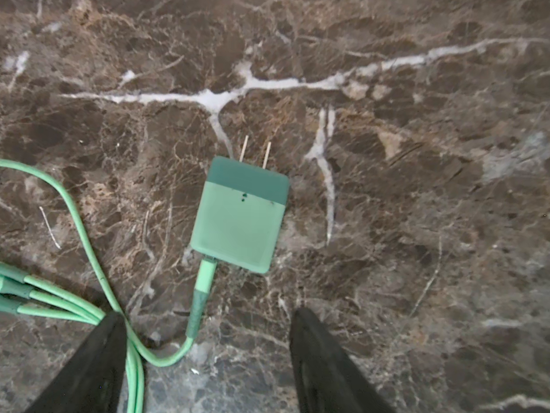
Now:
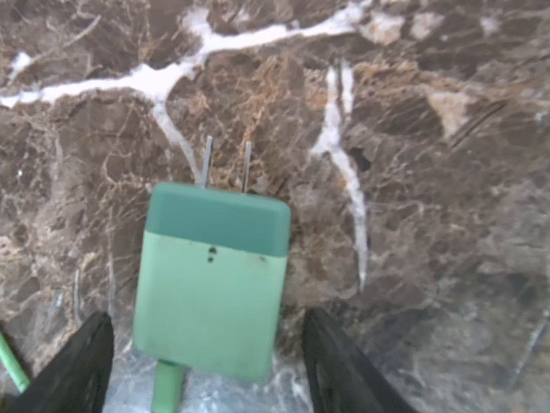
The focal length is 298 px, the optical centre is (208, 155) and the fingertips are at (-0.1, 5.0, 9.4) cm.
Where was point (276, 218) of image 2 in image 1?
[282, 183]
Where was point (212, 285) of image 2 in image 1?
[241, 215]
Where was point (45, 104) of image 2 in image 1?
[140, 104]
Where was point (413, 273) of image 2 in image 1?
[359, 238]
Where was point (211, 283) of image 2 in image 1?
[242, 213]
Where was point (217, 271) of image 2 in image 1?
[245, 207]
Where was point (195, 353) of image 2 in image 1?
[227, 251]
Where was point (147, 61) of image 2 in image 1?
[209, 87]
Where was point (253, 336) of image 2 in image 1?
[263, 245]
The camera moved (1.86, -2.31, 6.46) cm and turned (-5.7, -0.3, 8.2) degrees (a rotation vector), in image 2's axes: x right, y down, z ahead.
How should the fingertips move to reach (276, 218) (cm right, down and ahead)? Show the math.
In image 1: (282, 183)
Lens distortion: small
Corrected for the turn = (282, 183) rotated by (5.7, 0.3, -8.2) degrees = (285, 142)
Parallax in y = 142 − 218 = -76 px
Pixels from centre = 142 − 155 = -13 px
Depth = (focal length × move down − pixels from centre × move ahead) / parallax = (298 × (-2.31) − (-13) × 6.46) / (-76) = (-688.38 − (-83.98)) / (-76) = -604.4 / (-76) = 8.0 cm
Right of the camera = (x − centre x) × depth / focal length = (276 − 208) × 8.0 / 298 = 1.8 cm
Down from the camera = (y − centre y) × depth / focal length = (218 − 155) × 8.0 / 298 = 1.7 cm
From the fingertips = (right, down, depth) − fingertips = (1.8, 1.7, 8.0) − (-0.1, 5.0, 9.4) = (1.9, -3.3, -1.4) cm
Between the fingers? no
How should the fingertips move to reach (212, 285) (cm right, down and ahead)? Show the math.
In image 1: (241, 215)
Lens distortion: small
Corrected for the turn = (241, 215) rotated by (5.7, 0.3, -8.2) degrees = (248, 179)
Parallax in y = 179 − 285 = -106 px
Pixels from centre = 179 − 155 = 24 px
Depth = (focal length × move down − pixels from centre × move ahead) / parallax = (298 × (-2.31) − 24 × 6.46) / (-106) = (-688.38 − 155.04) / (-106) = -843.42 / (-106) = 8.0 cm
Right of the camera ≈ 0.1 cm
Down from the camera ≈ 3.2 cm
From the fingertips = (right, down, depth) − fingertips = (0.1, 3.2, 8.0) − (-0.1, 5.0, 9.4) = (0.2, -1.8, -1.4) cm
Between the fingers? no
